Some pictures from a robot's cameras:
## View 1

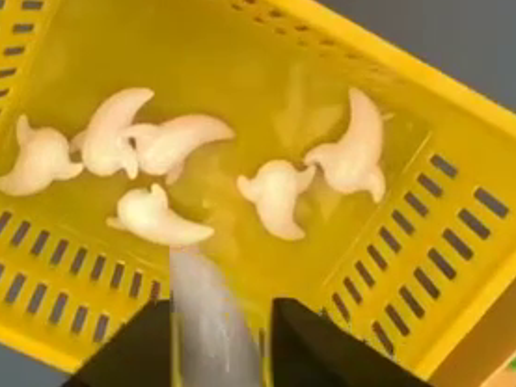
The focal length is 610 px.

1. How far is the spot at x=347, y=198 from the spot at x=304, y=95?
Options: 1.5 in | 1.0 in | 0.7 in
1.5 in
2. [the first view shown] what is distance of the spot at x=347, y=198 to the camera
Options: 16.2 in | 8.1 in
8.1 in
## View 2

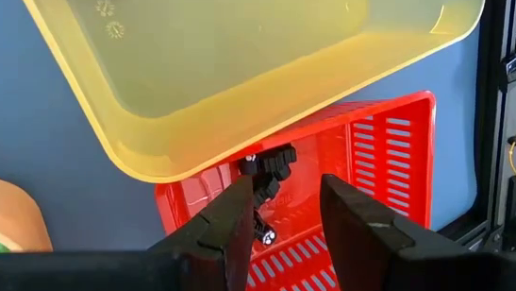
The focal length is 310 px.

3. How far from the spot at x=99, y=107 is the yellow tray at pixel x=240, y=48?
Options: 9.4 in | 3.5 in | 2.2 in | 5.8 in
3.5 in
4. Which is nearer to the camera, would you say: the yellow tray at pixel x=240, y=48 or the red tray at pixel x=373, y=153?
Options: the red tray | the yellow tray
the yellow tray
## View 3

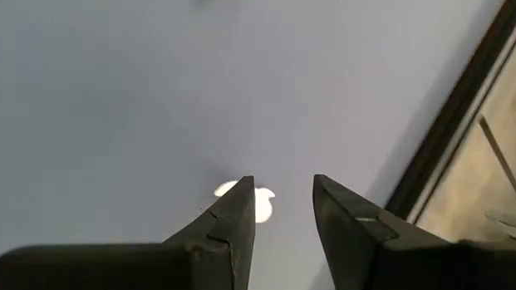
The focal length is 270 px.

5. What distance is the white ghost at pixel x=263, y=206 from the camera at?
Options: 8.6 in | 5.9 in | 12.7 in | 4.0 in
5.9 in
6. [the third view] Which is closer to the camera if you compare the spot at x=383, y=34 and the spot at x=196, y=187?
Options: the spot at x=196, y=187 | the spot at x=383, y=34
the spot at x=196, y=187
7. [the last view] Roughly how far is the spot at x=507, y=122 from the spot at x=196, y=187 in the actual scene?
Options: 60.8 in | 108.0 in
108.0 in
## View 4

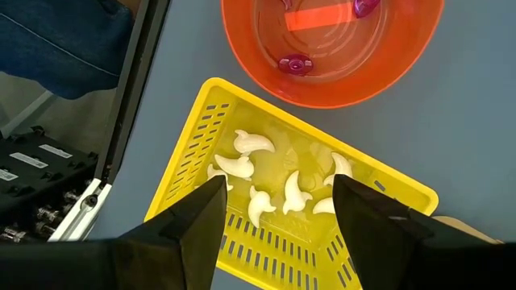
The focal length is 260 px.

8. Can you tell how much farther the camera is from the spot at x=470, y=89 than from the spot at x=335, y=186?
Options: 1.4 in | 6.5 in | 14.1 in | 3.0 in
3.0 in
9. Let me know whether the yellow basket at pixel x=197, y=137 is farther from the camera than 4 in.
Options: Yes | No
Yes
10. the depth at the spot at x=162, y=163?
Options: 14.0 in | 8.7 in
8.7 in
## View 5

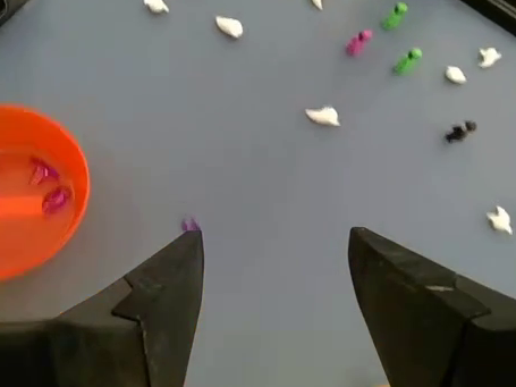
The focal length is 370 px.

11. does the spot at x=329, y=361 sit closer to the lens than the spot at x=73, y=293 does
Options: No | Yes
No
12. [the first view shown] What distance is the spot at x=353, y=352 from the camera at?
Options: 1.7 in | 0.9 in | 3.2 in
3.2 in
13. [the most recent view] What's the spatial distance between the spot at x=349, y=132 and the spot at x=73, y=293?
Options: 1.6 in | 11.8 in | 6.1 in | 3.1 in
11.8 in
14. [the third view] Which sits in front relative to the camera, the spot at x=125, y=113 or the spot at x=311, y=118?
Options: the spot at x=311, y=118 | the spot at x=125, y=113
the spot at x=125, y=113
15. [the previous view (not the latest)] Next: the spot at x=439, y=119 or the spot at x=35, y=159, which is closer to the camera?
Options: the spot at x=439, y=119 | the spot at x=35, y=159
the spot at x=439, y=119
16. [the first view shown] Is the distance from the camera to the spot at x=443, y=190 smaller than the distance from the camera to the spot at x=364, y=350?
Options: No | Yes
No
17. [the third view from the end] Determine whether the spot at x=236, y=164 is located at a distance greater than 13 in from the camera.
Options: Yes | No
No
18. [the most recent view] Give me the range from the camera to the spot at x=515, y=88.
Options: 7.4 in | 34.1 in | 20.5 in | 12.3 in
20.5 in
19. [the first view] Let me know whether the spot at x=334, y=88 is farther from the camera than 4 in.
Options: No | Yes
Yes
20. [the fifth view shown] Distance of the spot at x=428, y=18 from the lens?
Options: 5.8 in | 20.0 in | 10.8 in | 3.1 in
20.0 in
